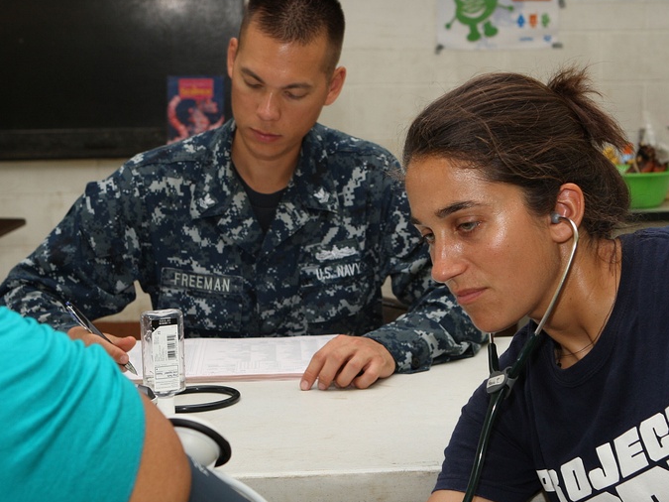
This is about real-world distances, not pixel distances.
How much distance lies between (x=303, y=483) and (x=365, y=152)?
3.54 ft

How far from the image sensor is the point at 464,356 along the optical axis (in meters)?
1.82

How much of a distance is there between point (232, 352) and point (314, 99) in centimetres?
60

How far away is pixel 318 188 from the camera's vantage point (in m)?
2.14

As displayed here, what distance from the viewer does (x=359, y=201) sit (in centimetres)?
215

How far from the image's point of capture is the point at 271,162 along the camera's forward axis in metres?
2.13

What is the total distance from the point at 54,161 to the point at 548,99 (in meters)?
2.75

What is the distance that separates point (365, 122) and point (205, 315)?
5.79 ft

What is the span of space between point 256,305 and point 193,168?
0.33m

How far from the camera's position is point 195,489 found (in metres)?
0.72

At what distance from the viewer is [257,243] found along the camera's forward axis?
212 cm

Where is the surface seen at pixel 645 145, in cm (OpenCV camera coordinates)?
(103, -35, 315)

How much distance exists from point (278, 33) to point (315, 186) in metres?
0.33

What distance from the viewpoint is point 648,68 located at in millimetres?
3720

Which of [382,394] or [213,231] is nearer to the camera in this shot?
[382,394]

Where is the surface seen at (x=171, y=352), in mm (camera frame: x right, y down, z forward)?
(-264, 166, 1580)

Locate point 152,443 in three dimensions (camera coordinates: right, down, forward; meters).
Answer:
(-0.13, 0.14, 0.69)

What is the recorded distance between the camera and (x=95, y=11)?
3.52m

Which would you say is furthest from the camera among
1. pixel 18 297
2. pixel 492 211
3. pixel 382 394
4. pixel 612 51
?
pixel 612 51

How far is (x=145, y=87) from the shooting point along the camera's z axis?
11.7ft

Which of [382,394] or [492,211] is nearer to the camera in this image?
[492,211]

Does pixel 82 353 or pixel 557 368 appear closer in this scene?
pixel 82 353

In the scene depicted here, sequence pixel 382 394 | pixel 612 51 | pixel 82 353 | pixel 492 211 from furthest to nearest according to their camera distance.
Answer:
1. pixel 612 51
2. pixel 382 394
3. pixel 492 211
4. pixel 82 353
